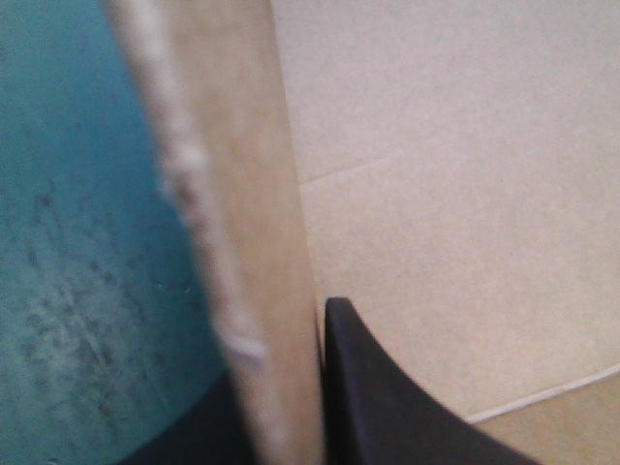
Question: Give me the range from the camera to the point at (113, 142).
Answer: roughly 15.4 cm

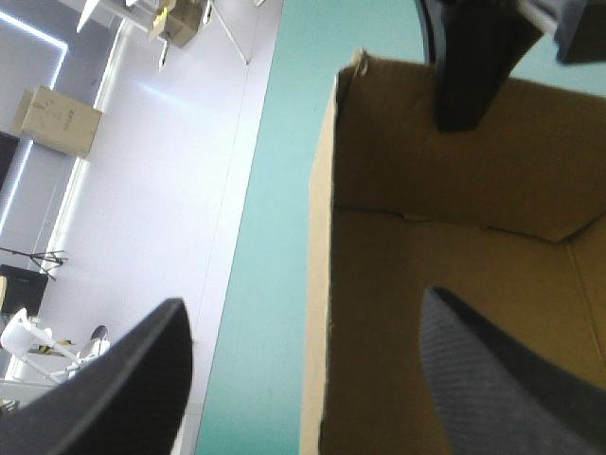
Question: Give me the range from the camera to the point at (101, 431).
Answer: roughly 7.1 cm

